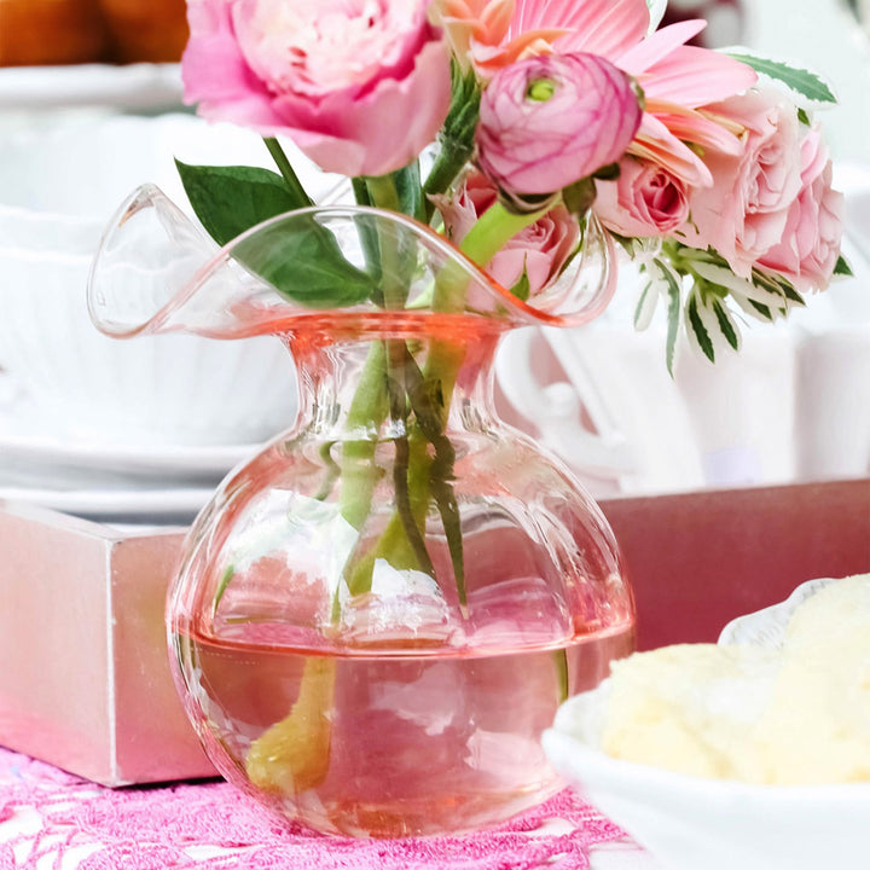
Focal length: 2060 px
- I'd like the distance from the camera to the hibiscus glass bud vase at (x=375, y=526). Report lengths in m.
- Somewhere near 0.483 metres.
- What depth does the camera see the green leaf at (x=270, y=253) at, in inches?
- The camera is 18.4 inches from the green leaf at (x=270, y=253).
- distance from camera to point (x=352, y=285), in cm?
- I'd say 47.8 centimetres.
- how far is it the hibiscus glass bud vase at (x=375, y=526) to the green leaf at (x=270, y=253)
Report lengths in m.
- 0.069 metres or so.
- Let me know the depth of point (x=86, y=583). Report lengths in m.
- About 0.554 metres from the camera.
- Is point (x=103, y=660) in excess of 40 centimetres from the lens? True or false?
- true
